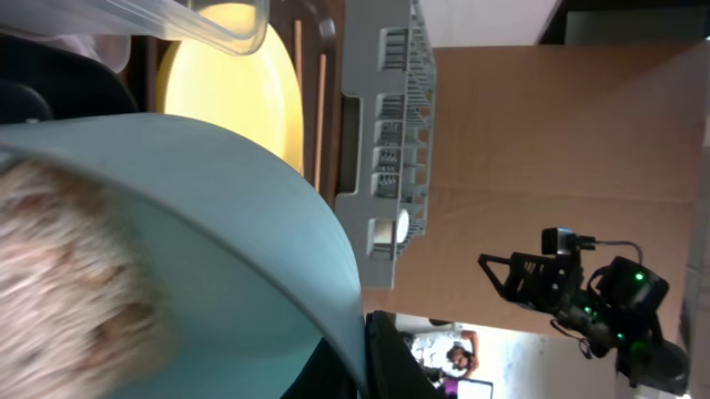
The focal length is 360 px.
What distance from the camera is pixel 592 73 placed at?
3.128 ft

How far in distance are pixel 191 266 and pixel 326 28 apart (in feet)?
1.30

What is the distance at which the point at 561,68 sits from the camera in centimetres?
97.2

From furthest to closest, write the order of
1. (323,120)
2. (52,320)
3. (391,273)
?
(391,273) → (323,120) → (52,320)

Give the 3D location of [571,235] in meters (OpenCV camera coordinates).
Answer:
(0.312, 0.050, 0.521)

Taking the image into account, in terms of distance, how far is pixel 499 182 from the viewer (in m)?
1.03

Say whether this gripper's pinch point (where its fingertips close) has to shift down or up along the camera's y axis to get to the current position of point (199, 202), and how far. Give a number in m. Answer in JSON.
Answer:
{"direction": "up", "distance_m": 0.033}

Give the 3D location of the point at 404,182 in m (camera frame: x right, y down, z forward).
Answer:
(0.130, -0.052, 1.006)

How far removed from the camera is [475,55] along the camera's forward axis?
1028 millimetres

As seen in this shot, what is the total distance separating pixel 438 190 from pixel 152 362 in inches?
39.80

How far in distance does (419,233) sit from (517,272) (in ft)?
1.76

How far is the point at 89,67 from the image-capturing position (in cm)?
14.2

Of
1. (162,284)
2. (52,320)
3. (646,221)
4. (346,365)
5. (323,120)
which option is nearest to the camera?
(346,365)

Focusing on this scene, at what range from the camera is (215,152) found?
81 mm

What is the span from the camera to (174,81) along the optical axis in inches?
8.65

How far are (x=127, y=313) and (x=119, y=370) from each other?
0.061 feet

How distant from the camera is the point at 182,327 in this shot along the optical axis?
13.9cm

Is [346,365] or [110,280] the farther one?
[110,280]

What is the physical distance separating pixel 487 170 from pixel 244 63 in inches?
34.51

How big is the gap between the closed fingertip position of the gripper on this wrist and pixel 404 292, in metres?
1.08

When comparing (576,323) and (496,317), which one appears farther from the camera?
(496,317)

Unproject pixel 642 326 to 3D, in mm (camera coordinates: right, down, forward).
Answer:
(390, 172, 487)

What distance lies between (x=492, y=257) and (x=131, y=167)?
59.2cm

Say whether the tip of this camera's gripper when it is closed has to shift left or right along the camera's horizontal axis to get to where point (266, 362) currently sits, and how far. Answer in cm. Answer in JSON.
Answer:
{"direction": "left", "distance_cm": 3.4}

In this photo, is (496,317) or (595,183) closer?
(595,183)

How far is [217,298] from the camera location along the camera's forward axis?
0.14 m

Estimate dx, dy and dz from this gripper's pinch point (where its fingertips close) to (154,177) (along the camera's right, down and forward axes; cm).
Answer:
(-3.4, -3.8, -3.4)
